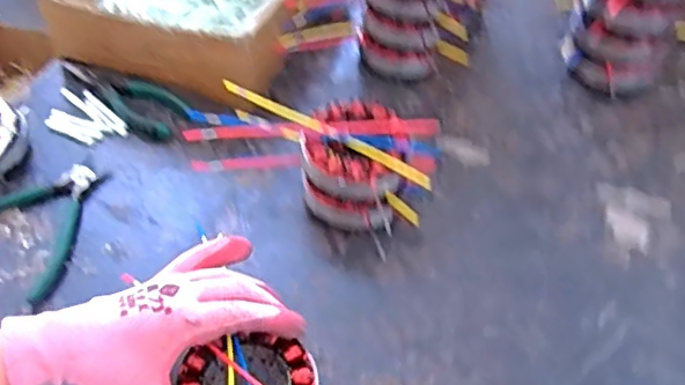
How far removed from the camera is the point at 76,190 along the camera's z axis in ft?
1.821

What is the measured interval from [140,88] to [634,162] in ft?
1.525

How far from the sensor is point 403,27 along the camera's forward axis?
650 millimetres

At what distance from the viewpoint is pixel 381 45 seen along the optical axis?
67.5 centimetres

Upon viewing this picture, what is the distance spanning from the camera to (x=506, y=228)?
0.559 m

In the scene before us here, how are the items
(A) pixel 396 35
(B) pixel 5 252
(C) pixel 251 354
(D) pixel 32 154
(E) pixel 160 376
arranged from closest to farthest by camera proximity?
(E) pixel 160 376 → (C) pixel 251 354 → (B) pixel 5 252 → (D) pixel 32 154 → (A) pixel 396 35

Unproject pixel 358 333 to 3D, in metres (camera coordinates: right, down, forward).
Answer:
(0.009, 0.103, 0.489)

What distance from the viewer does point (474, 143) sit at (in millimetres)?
625

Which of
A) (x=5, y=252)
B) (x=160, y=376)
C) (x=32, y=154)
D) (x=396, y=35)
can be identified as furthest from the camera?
(x=396, y=35)

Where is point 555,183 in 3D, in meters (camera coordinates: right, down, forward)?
(0.180, -0.008, 0.602)

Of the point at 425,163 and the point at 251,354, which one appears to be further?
the point at 425,163

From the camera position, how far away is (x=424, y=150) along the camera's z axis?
1.874 ft

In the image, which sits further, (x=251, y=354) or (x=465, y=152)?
(x=465, y=152)

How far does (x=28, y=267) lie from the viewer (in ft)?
1.679

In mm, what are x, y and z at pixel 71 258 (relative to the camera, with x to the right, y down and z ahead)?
(-223, 54, 518)

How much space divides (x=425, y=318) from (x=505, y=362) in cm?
6.1

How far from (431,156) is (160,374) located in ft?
0.968

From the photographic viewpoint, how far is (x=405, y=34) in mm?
653

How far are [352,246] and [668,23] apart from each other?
0.353m

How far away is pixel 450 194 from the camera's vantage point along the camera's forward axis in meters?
0.576

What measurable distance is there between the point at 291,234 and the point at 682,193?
1.078ft

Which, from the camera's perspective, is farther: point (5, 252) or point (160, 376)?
point (5, 252)

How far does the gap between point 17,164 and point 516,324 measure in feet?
1.451
